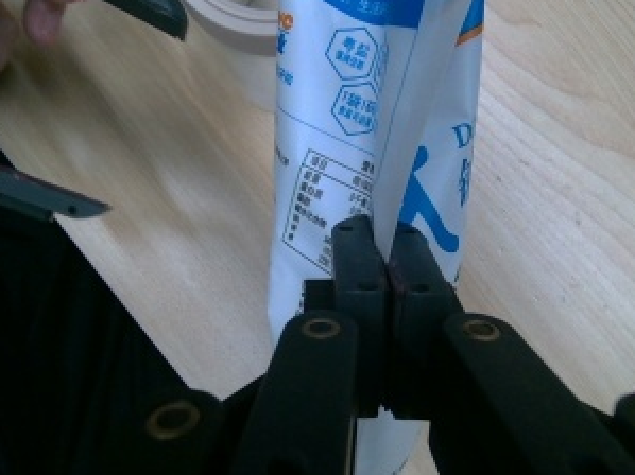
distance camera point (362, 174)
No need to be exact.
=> Approx. 126 millimetres
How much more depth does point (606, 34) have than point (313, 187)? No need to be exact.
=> Approx. 110 millimetres
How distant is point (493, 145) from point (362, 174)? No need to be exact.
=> Approx. 145 millimetres
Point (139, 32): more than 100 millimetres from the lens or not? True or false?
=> True
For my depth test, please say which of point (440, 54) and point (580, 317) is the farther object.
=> Point (580, 317)
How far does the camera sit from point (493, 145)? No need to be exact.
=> Approx. 242 millimetres
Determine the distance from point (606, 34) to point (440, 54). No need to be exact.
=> Approx. 213 millimetres
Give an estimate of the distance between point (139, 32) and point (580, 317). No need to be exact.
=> Approx. 282 millimetres
